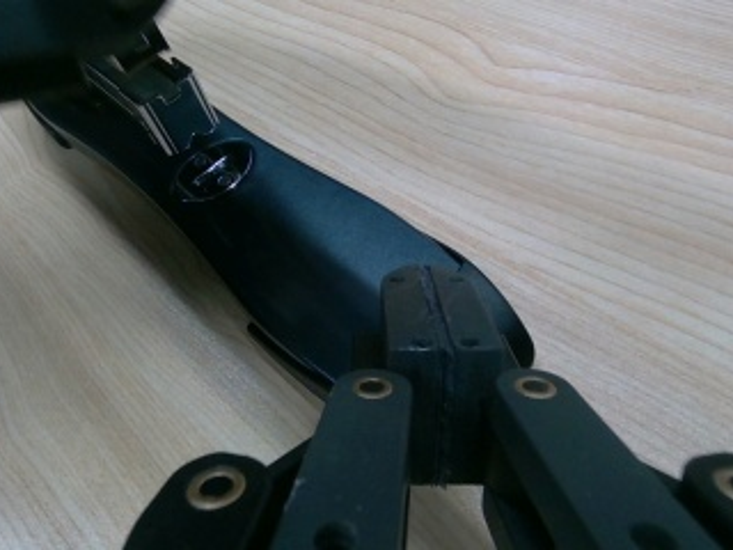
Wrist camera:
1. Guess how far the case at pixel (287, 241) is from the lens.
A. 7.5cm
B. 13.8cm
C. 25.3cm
B. 13.8cm
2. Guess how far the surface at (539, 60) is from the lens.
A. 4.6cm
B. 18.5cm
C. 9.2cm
B. 18.5cm
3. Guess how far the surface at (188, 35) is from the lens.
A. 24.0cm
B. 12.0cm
A. 24.0cm
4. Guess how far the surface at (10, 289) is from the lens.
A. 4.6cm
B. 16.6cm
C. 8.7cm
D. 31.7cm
B. 16.6cm
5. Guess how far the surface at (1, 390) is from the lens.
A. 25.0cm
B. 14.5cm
B. 14.5cm
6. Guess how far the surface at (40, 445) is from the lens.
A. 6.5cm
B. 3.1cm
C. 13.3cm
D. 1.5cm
C. 13.3cm
